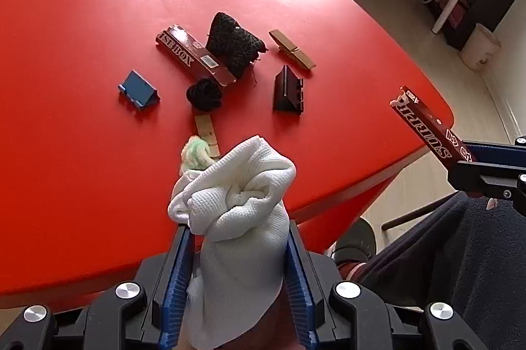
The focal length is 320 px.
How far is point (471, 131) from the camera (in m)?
1.081
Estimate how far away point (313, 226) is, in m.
0.599
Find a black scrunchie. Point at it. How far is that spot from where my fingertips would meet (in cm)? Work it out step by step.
Where the fingertips would meet: pixel (236, 236), depth ~ 13.1 cm
Black scrunchie: pixel (203, 95), depth ~ 22.8 cm
Ahead = object depth - fingertip depth = 22.8 - 13.1 = 9.7 cm
Right of the fingertips ~ -2.5 cm
Down from the fingertips ~ -7.8 cm
Distance = sqrt(ahead**2 + right**2 + down**2) = sqrt(9.7**2 + (-2.5)**2 + (-7.8)**2) = 12.7 cm
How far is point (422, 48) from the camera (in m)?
1.352
